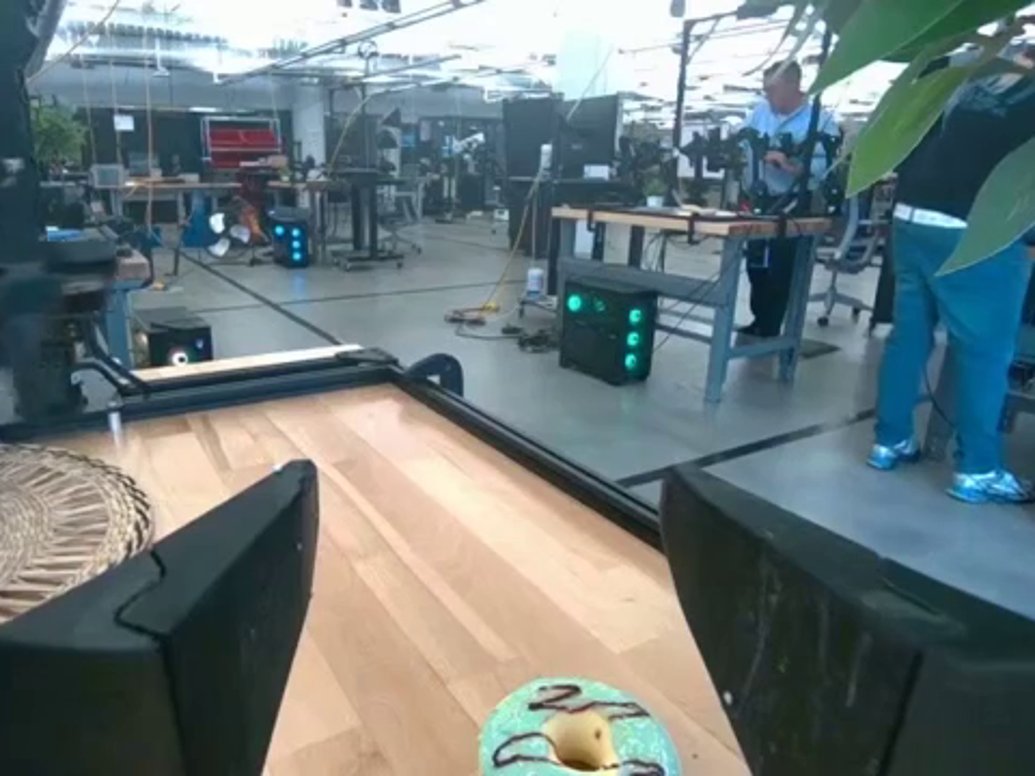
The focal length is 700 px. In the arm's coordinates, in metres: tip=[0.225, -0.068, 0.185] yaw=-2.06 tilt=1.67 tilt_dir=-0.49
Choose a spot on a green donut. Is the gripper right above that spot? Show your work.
Green donut: pixel (576, 736)
Going straight down, the gripper lands: below the picture
Offset right in the picture: about 0.050 m
Offset up in the picture: about 0.144 m
Picture right, in the arm's axes = (cos(yaw), sin(yaw)) = (cos(-2.06), sin(-2.06)) = (-0.470, -0.883)
Picture up, in the arm's axes = (-sin(yaw), cos(yaw)) = (0.883, -0.470)
Move = offset right * picture right + offset up * picture up = 0.050 * (-0.470, -0.883) + 0.144 * (0.883, -0.470) = (0.104, -0.112) m
Goal = tip + move = (0.225, -0.068) + (0.104, -0.112) = (0.329, -0.180) m
Distance to move = sqrt(0.104^2 + (-0.112)^2) = 0.153 m
Lined up (within 0.02 m)? 0.153 >= 0.02, so no
